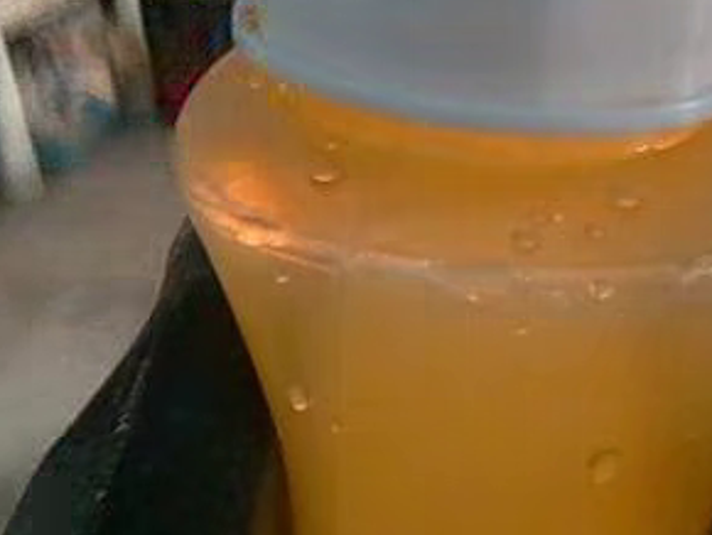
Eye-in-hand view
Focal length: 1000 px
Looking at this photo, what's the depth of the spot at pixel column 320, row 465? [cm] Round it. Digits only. 7
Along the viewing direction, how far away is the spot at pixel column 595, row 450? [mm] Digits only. 62
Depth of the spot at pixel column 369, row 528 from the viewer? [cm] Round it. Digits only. 7
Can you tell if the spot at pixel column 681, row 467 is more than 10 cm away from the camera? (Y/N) N.
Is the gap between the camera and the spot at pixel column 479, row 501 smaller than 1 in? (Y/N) N.
